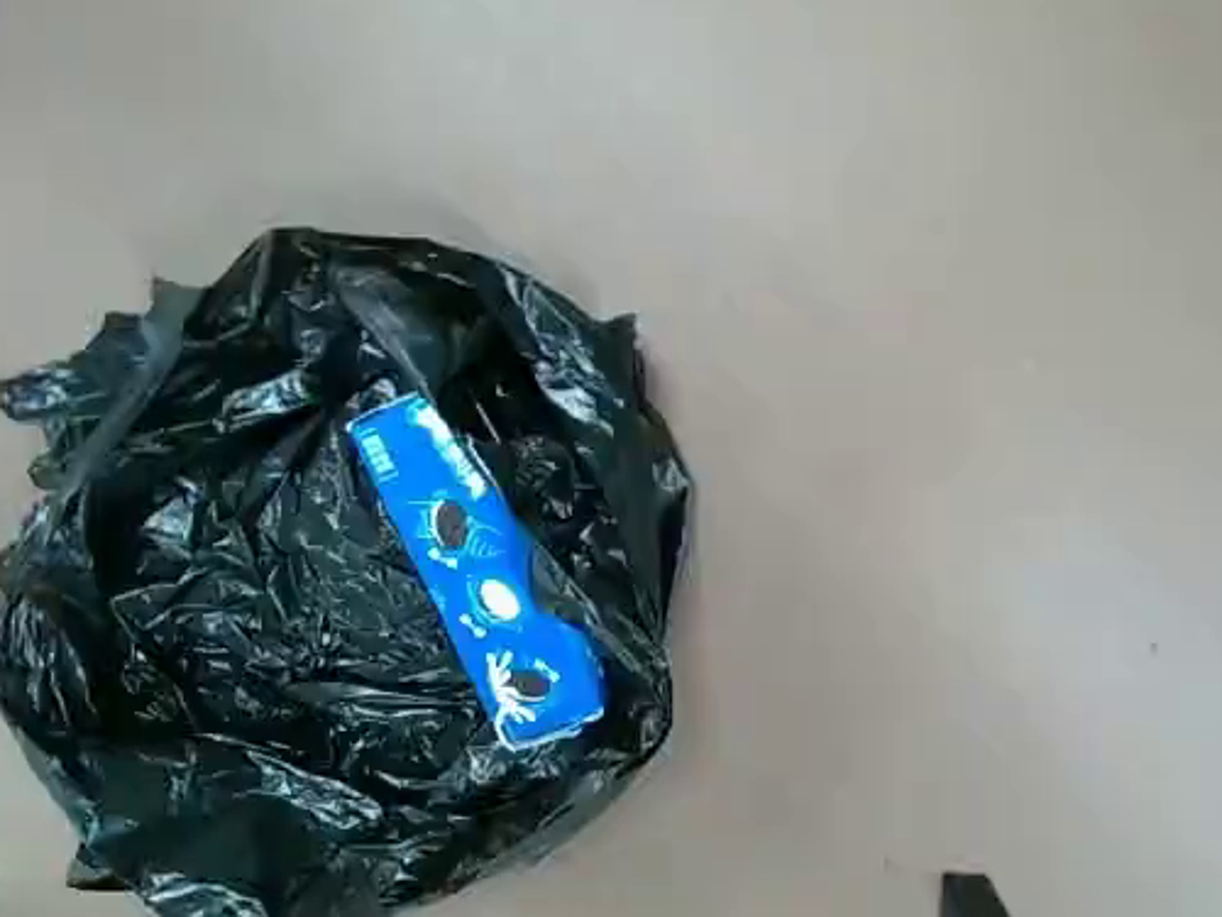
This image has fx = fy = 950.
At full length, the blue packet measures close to 17.6 centimetres.
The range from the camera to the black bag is 51.9 centimetres.
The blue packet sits 45.6 centimetres from the camera.
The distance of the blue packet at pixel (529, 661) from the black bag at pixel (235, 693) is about 18.7 centimetres.
